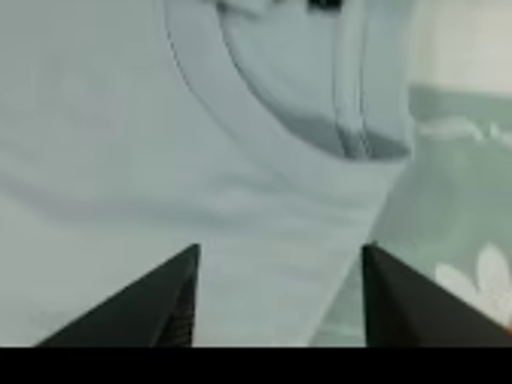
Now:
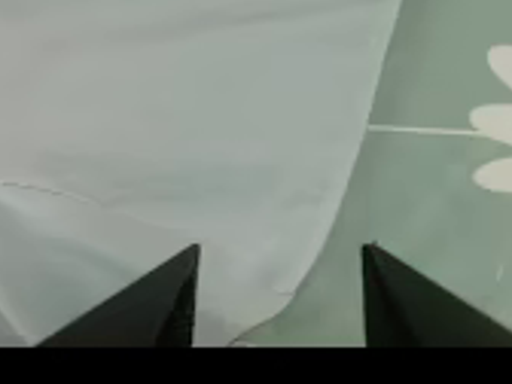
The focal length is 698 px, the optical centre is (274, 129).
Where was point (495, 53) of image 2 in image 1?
hidden
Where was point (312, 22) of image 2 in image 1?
[294, 265]
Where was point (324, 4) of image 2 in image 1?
[305, 255]
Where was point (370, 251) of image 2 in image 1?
on the gripper
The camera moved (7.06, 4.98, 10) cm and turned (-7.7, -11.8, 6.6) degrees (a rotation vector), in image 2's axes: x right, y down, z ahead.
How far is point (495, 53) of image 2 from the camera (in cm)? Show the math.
In image 1: hidden, so can't triangulate
Depth ~ 21.1 cm
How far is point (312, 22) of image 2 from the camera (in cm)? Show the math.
In image 1: (294, 265)
Lens distortion: small
Without the rotation = (294, 265) rotated by (7.7, 11.8, -6.6) degrees = (450, 160)
Parallax in x = 450 - 312 = 138 px
Pixels from centre = 450 - 274 = 176 px
Depth = (focal length * move right - pixels from centre * move ahead) / parallax = (698 * 7.06 - 176 * 10) / 138 = (4927.88 - 1760) / 138 = 3167.88 / 138 = 23.0 cm
